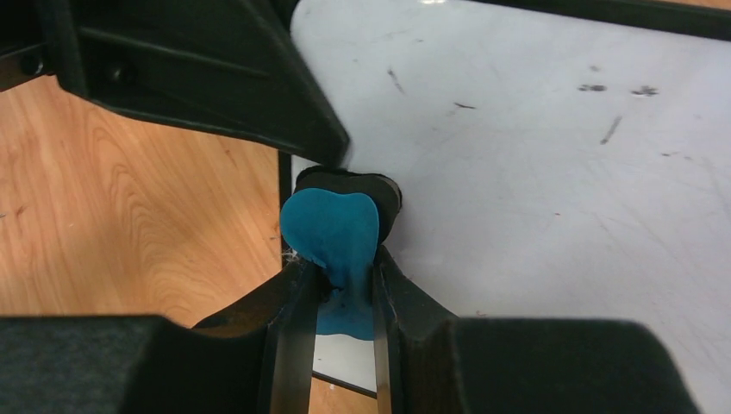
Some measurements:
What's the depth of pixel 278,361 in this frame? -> 2.7in.
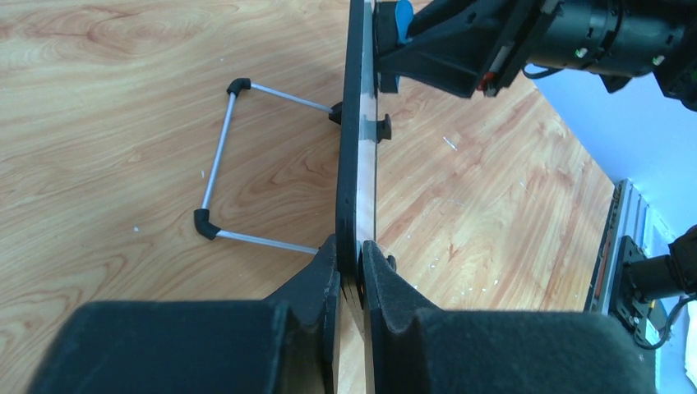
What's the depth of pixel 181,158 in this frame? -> 11.0in.
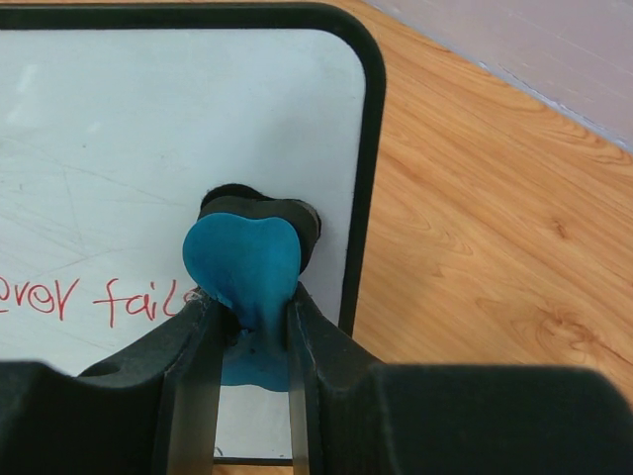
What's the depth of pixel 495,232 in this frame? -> 12.0in.
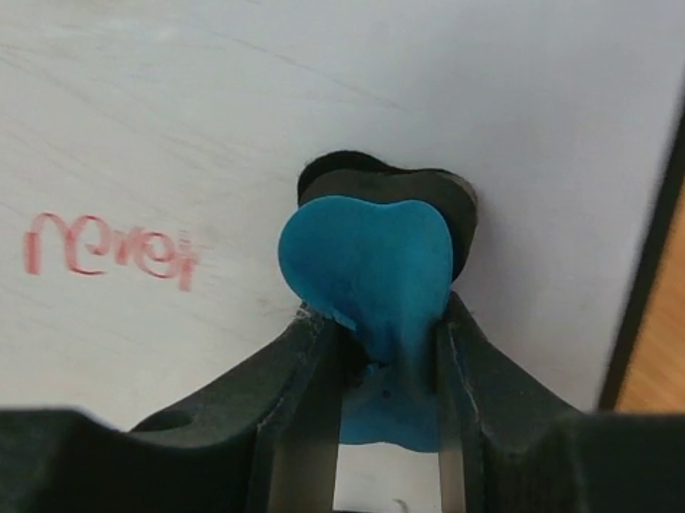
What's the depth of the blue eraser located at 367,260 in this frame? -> 4.5in.
